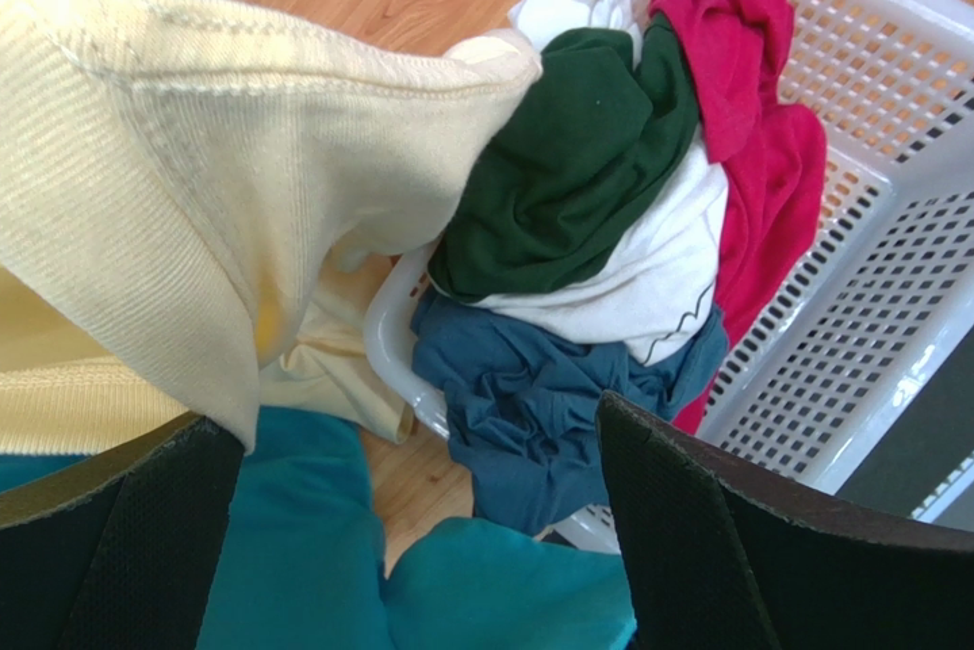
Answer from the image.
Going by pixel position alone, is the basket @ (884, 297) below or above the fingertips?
above
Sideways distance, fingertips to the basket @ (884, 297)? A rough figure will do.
right: 27 centimeters
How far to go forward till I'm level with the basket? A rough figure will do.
16 centimeters
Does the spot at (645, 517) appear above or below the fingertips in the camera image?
below
